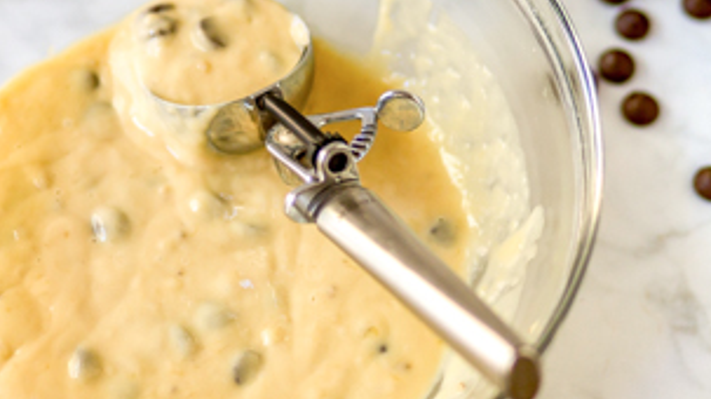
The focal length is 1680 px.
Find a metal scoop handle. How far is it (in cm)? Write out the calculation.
Location: (393, 249)
Edges: (259, 97), (533, 395)
Span in the image = √((533 - 259)² + (395 - 97)²) = 405 px
Real span ≈ 10.3 cm
Distance = focal length · real span / span in the image = 1680 · 10.3 / 405 = 42.7 cm
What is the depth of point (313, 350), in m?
0.484
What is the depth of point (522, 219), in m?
0.499
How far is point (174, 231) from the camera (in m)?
0.497
